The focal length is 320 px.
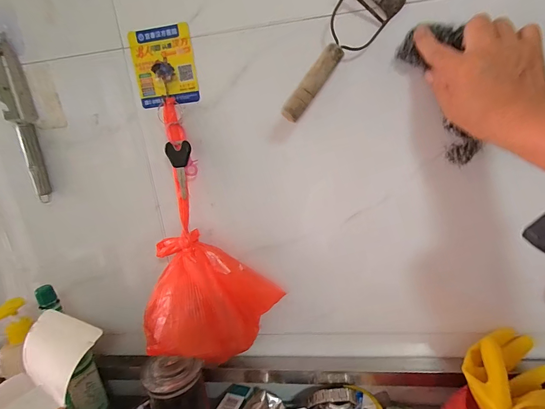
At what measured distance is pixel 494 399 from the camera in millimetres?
326

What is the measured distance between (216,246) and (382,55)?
30.0cm

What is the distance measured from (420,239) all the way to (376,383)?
0.233 meters

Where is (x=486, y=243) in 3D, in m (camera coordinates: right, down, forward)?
(0.255, 0.047, 0.383)

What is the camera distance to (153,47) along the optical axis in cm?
36.6

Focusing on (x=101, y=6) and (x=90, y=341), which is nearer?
(x=90, y=341)

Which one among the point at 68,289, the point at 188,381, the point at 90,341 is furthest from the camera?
the point at 68,289

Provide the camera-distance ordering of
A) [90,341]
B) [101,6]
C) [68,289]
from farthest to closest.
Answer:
1. [68,289]
2. [101,6]
3. [90,341]

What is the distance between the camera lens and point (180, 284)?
1.253ft

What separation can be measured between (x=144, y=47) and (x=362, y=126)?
0.880 ft

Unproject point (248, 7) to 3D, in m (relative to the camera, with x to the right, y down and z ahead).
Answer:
(-0.027, -0.219, 0.354)

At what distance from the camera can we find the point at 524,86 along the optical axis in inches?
10.53

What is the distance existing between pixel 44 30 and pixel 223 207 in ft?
0.982

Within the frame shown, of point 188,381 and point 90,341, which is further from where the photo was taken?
point 188,381

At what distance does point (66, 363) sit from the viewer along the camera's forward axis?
0.315 meters

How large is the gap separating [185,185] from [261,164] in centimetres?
9.9

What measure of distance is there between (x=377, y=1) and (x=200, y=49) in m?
0.194

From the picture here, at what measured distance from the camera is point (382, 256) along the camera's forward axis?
41.7 cm

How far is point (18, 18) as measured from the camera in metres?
0.375

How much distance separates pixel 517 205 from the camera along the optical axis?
354 millimetres

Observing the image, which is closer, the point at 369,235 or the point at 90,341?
the point at 90,341

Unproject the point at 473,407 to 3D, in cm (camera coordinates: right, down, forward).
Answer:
(22.6, 22.9, 36.2)

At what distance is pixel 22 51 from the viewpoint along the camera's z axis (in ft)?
1.271
